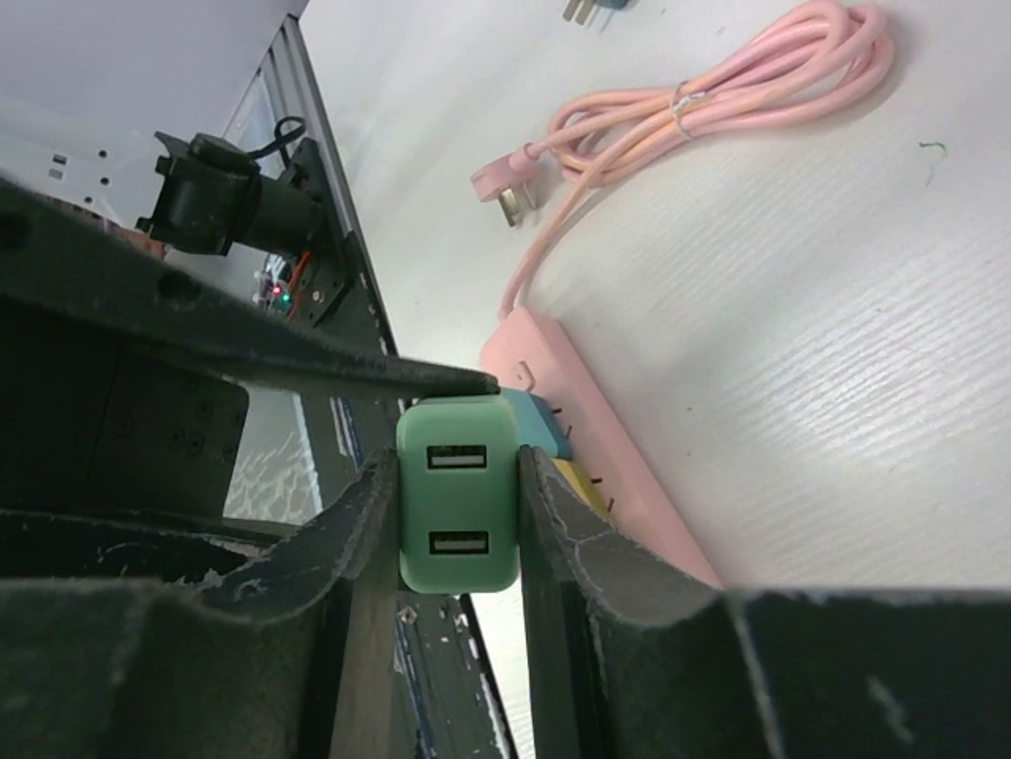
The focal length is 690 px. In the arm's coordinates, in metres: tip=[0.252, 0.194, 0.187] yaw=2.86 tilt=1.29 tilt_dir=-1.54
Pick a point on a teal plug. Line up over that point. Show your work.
Teal plug: at (458, 446)
Where the gripper would land: (797, 505)
Gap right in the picture ≈ 0.007 m (measured in the arm's xy plane; from this camera angle, the point appears left of the landing spot)
Gap up in the picture ≈ 0.000 m
Picture right, in the arm's axes = (cos(yaw), sin(yaw)) = (cos(2.86), sin(2.86)) = (-0.961, 0.278)
Picture up, in the arm's axes = (-sin(yaw), cos(yaw)) = (-0.278, -0.961)
Move = gap right * picture right + gap up * picture up = 0.007 * (-0.961, 0.278) + 0.000 * (-0.278, -0.961) = (-0.007, 0.002) m
Target = tip + move = (0.252, 0.194) + (-0.007, 0.002) = (0.245, 0.196) m
Distance to move = sqrt((-0.007)^2 + 0.002^2) = 0.007 m
Already lined up (within 0.02 m)? 0.007 < 0.02, so yes
